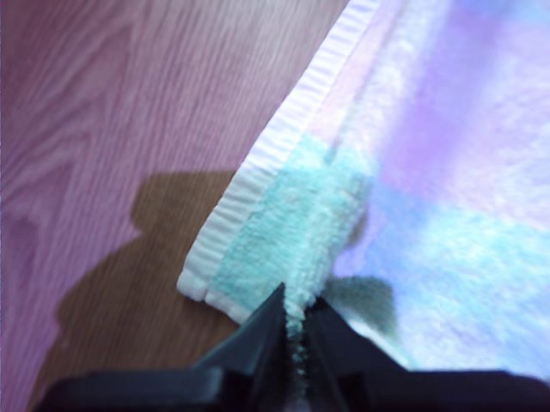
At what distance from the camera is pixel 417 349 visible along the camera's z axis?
0.139 metres

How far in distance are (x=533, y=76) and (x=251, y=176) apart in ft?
0.391

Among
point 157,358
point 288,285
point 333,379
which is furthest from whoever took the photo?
point 157,358

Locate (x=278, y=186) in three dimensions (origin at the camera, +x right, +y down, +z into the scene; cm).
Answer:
(-0.1, -1.0, 15.9)

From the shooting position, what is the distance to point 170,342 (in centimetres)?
15.1

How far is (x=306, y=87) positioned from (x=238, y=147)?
0.130 feet

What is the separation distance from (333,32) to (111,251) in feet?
0.443

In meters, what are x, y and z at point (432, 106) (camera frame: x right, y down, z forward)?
(0.062, -0.043, 0.160)

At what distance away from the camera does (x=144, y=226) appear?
0.164 meters

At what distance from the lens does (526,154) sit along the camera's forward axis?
0.149 meters

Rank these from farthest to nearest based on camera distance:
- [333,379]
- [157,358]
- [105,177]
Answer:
1. [105,177]
2. [157,358]
3. [333,379]

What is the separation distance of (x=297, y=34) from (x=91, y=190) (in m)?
0.115

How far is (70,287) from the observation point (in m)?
0.162

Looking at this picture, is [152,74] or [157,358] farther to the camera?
[152,74]

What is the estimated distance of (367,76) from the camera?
16.6cm

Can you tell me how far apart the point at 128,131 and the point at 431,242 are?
0.137 m

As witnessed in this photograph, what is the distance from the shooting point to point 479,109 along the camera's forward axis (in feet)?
0.513

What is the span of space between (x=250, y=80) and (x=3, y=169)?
121 mm

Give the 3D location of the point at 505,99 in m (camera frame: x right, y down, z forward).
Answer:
(0.089, -0.044, 0.155)

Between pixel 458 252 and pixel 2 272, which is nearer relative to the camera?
pixel 458 252

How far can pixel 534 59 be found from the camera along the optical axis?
6.12 inches

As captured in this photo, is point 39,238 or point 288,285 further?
point 39,238

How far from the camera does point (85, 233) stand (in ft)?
0.548
